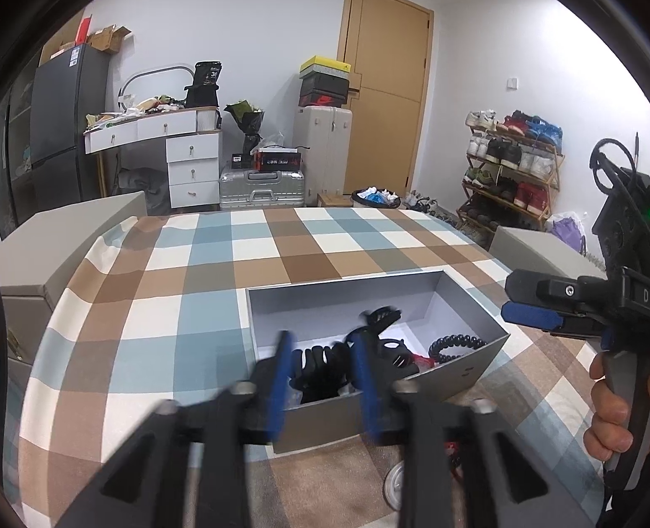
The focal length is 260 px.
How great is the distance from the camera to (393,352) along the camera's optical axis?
179 millimetres

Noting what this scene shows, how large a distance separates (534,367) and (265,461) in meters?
0.29

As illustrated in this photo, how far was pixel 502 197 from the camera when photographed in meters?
1.26

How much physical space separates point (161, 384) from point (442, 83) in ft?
8.79

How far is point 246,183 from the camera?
1309mm

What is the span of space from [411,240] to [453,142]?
6.394 ft

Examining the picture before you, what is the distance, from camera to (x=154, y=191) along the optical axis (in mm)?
1494

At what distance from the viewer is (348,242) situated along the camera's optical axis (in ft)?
1.36

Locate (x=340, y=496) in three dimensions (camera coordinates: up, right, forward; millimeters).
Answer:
(-140, 10, 109)

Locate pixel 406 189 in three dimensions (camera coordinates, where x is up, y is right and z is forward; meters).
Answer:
(0.754, 0.815, 2.414)

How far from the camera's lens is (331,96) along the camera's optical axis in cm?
145.9

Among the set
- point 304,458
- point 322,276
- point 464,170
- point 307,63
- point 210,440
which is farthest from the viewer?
point 464,170

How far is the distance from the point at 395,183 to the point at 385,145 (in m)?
0.39

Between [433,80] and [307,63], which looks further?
[433,80]

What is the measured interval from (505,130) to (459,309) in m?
1.52

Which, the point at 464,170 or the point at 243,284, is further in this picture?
the point at 464,170

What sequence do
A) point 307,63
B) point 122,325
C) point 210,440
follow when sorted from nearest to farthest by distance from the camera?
1. point 210,440
2. point 122,325
3. point 307,63

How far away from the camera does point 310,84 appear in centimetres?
144.5

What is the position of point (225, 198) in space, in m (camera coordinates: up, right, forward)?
(0.362, -0.543, 1.312)

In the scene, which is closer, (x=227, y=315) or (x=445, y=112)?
(x=227, y=315)

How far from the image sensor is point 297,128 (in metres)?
1.65

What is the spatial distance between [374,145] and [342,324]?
2.21 metres

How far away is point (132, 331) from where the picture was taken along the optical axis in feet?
0.64
